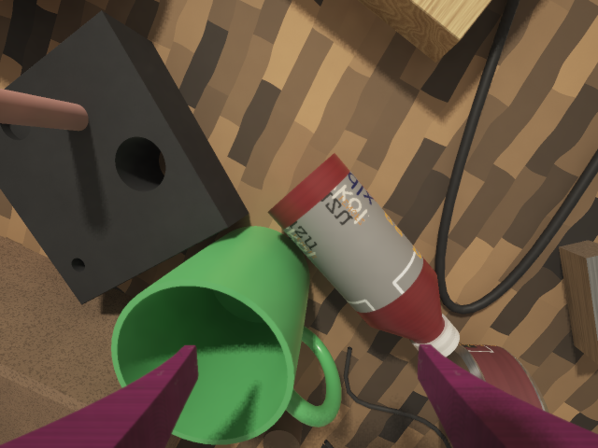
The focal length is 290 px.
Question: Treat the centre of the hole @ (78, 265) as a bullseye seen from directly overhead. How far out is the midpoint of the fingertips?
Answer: Roughly 6.6 inches

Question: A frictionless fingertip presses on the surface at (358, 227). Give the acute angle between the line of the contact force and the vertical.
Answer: Roughly 25°

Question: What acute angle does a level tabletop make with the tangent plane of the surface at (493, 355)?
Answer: Roughly 85°

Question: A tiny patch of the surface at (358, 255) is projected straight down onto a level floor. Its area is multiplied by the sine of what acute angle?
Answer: Roughly 86°

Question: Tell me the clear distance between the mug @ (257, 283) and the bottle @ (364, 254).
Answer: Roughly 0.4 inches

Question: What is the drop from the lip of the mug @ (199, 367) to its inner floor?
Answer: Roughly 4.1 inches

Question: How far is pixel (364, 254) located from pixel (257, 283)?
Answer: Roughly 2.5 inches

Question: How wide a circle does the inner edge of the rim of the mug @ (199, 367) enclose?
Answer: Roughly 3.3 inches

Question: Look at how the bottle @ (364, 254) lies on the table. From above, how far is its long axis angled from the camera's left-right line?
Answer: Roughly 48°

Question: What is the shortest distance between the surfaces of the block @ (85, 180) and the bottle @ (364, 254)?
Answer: Roughly 0.9 inches

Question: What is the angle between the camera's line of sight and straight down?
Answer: Roughly 15°

